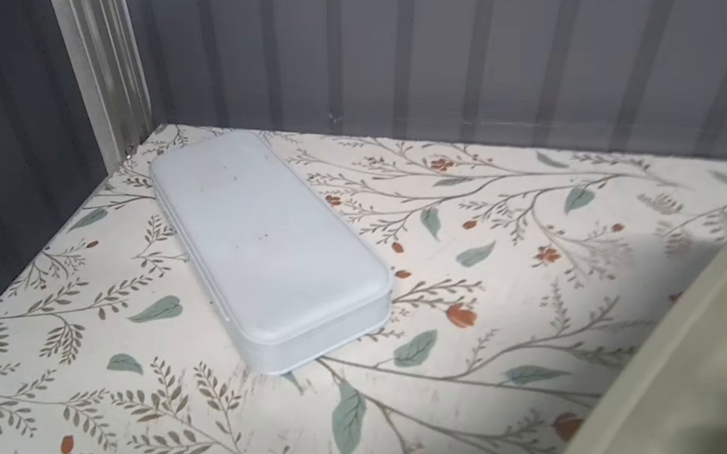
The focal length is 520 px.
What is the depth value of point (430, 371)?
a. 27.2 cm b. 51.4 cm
a
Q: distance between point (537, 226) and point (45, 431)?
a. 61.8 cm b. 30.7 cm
b
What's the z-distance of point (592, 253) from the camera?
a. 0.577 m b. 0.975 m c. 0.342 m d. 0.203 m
c
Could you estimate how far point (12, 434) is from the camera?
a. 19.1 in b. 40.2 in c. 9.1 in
c
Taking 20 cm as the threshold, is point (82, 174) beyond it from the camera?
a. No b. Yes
b
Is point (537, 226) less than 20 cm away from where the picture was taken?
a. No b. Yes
a
